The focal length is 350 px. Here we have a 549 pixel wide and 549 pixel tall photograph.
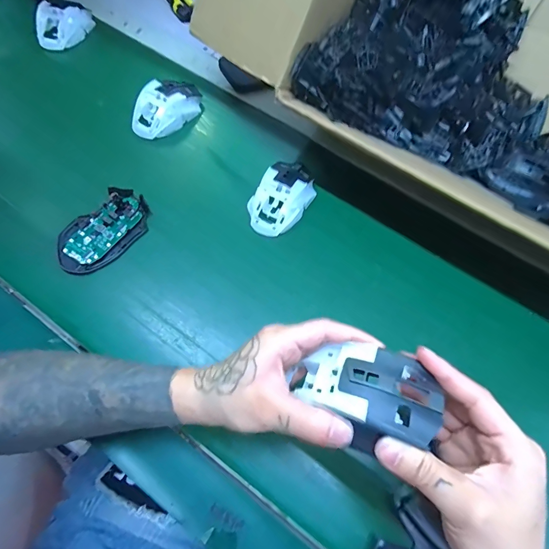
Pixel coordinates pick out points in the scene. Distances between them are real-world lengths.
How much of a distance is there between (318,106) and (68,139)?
1.193 metres

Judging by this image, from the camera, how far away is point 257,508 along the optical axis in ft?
1.017

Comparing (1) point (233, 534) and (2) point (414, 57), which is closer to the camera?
(1) point (233, 534)

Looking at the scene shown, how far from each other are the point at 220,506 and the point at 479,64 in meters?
0.556

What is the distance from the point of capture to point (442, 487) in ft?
0.652

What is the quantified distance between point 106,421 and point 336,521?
0.220m

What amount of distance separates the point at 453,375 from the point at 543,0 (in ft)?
1.552

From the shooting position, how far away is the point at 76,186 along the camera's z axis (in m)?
1.374

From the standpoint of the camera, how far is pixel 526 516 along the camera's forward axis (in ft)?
0.636

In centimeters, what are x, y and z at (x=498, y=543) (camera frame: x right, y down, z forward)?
(11.9, 14.3, 18.6)

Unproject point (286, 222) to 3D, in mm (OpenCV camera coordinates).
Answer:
(15, -65, 434)

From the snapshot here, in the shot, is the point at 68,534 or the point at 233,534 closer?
the point at 233,534

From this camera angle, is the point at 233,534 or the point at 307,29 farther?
the point at 307,29

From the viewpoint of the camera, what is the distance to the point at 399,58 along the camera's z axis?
1.302 feet

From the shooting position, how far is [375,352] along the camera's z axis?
9.69 inches

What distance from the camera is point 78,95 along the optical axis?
45.28 inches

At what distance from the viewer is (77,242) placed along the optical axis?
0.404 meters

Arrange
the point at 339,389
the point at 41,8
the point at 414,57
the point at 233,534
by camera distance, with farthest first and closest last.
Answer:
the point at 41,8, the point at 414,57, the point at 233,534, the point at 339,389

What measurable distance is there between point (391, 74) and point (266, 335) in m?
0.337

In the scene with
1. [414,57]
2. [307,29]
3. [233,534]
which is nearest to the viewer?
[233,534]

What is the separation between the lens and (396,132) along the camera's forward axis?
1.345 ft

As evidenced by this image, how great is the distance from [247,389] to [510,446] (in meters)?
0.164

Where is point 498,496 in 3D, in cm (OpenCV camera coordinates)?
(12.7, 12.6, 19.7)
